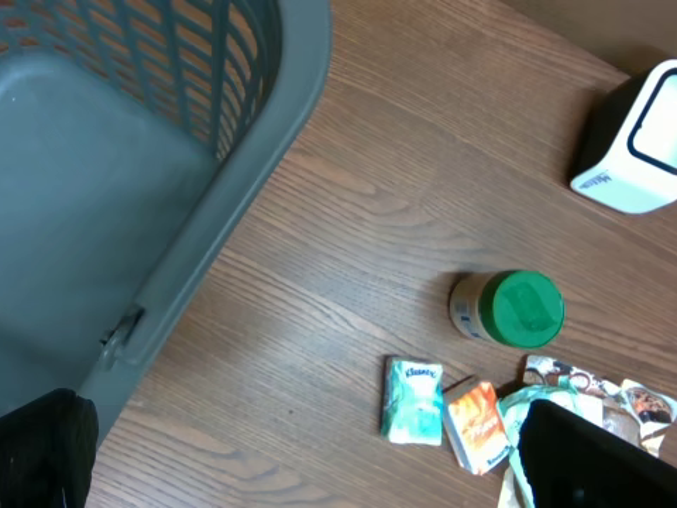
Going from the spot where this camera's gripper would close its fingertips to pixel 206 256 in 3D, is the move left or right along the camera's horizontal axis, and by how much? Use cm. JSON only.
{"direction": "left", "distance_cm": 3.7}

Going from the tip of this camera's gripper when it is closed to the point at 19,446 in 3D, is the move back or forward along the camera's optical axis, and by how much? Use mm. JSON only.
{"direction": "back", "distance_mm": 25}

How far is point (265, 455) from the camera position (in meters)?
0.423

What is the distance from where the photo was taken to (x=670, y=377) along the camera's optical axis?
0.512 metres

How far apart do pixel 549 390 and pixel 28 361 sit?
1.548 ft

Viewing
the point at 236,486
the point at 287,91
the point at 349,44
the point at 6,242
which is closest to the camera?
the point at 287,91

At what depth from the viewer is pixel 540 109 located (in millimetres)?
511

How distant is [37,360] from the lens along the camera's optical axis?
14.29 inches

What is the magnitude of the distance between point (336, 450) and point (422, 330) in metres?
0.142

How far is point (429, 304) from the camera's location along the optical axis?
466 millimetres

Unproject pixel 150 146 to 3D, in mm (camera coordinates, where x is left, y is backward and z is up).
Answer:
(168, -396, 96)

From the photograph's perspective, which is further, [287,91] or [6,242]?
[6,242]

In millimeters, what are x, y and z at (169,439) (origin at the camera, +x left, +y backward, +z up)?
(155, -407, -170)

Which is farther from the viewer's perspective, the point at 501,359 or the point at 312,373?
the point at 501,359

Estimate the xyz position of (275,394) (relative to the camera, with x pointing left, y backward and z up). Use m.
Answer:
(0.060, -0.429, -0.132)

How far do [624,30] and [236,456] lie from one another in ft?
1.897

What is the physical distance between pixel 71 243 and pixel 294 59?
309 mm

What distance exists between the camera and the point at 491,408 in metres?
0.440

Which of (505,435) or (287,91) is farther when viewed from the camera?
(505,435)

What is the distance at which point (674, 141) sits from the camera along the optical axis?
0.451 m

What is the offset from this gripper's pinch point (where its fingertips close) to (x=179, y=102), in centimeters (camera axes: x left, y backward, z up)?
(11.3, -24.5, 14.9)

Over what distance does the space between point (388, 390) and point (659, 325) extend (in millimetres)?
314

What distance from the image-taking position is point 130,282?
1.253 feet

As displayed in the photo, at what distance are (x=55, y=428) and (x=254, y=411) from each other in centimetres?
36.4

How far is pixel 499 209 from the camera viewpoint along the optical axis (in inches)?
19.31

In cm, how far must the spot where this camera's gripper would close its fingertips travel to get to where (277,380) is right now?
35.0

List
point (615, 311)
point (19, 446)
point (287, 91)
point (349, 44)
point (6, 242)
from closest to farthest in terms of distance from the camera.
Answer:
point (19, 446)
point (287, 91)
point (6, 242)
point (349, 44)
point (615, 311)
